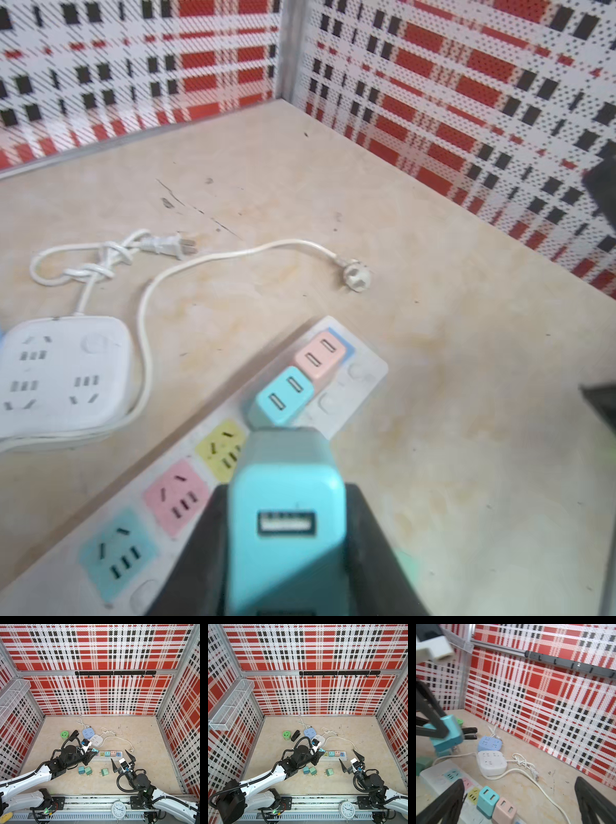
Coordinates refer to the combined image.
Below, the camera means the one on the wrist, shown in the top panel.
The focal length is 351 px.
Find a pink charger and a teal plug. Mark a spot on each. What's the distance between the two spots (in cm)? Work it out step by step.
Pink charger: pixel (322, 353), depth: about 26.4 cm
Teal plug: pixel (285, 517), depth: about 7.4 cm
Gap across the image: about 2.9 cm
Depth gap = 26.4 - 7.4 = 19.0 cm
Straight-line distance = sqrt(gap across the image^2 + depth gap^2) = sqrt(2.9^2 + 19.0^2) = 19.2 cm
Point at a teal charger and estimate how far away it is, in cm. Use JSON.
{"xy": [282, 395], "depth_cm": 23.9}
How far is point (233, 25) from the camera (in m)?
0.614
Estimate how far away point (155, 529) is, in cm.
22.0
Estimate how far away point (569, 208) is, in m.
0.536
